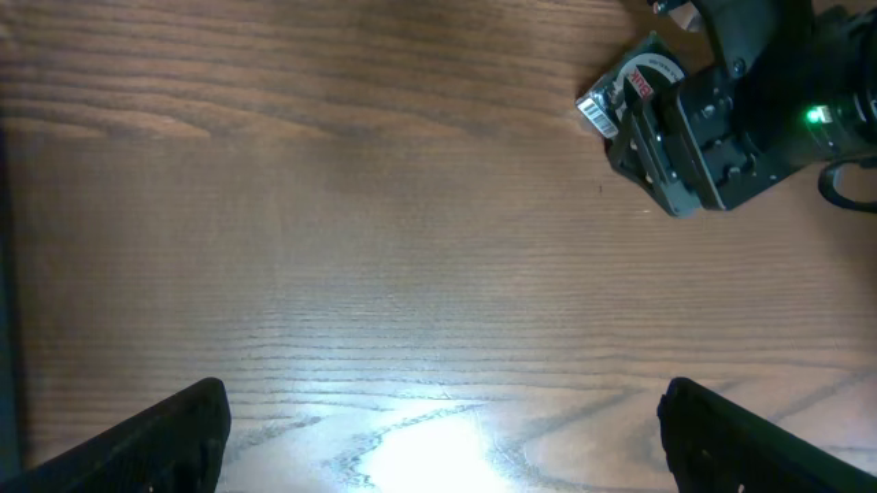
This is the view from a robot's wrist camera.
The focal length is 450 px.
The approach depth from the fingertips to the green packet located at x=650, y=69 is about 237 mm.
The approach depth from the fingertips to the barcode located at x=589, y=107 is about 236 mm.
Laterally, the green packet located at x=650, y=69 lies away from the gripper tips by 134 mm right.
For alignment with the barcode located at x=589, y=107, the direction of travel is right.
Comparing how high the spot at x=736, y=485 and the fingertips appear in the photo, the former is lower.
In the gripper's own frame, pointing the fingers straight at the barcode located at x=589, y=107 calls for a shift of 98 mm right and 26 mm up.
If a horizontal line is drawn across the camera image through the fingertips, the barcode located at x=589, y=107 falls above it.
